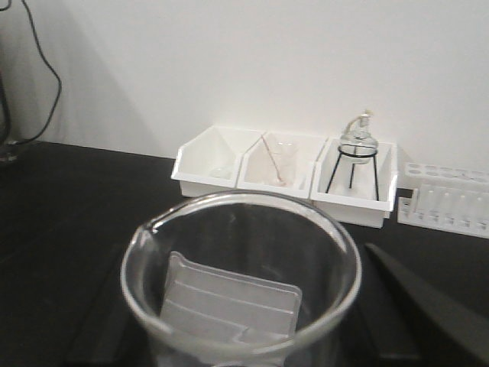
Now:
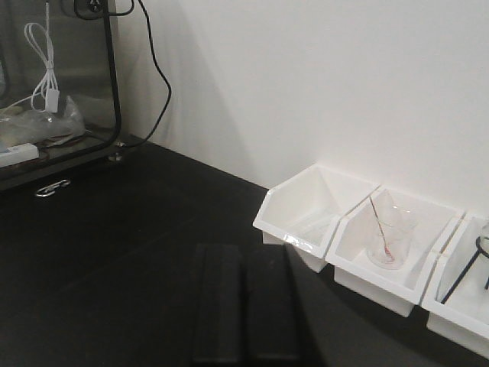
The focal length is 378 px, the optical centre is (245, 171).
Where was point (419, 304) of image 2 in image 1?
[309, 197]
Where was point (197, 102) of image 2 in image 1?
[88, 90]
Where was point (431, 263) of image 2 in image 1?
[311, 167]
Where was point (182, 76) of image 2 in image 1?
[69, 67]
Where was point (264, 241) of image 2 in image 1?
[183, 193]
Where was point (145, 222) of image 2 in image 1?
[64, 200]
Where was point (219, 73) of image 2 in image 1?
[108, 58]
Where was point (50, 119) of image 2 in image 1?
out of view
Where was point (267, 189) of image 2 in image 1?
[172, 158]
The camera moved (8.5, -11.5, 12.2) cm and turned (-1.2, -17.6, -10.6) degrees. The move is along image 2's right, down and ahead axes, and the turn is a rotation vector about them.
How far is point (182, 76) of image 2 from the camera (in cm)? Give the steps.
In image 1: (69, 67)
Lens distortion: small
Without the rotation = (69, 67) rotated by (1.2, 17.6, 10.6) degrees = (215, 49)
Shift in x = 215 - 182 = 33 px
Pixels from centre = 215 - 245 = -30 px
Depth = (focal length × move right - pixels from centre × move ahead) / shift = (378 × 8.5 - (-30) × 12.2) / 33 = (3213 - (-366)) / 33 = 3579 / 33 = 108.5 cm
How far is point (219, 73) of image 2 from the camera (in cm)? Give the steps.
In image 1: (108, 58)
Lens distortion: small
Without the rotation = (108, 58) rotated by (1.2, 17.6, 10.6) degrees = (251, 44)
Shift in x = 251 - 219 = 32 px
Pixels from centre = 251 - 245 = 6 px
Depth = (focal length × move right - pixels from centre × move ahead) / shift = (378 × 8.5 - 6 × 12.2) / 32 = (3213 - 73.2) / 32 = 3139.8 / 32 = 98.1 cm
